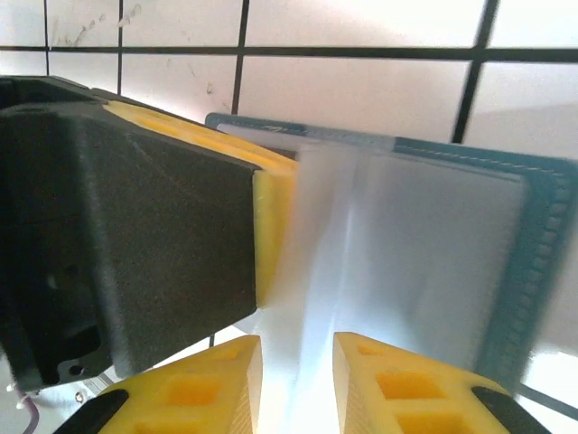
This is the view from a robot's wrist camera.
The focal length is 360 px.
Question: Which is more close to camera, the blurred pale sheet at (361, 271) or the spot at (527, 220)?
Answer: The spot at (527, 220)

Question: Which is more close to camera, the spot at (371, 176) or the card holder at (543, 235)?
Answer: The card holder at (543, 235)

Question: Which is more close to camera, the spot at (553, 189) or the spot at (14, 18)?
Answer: The spot at (553, 189)

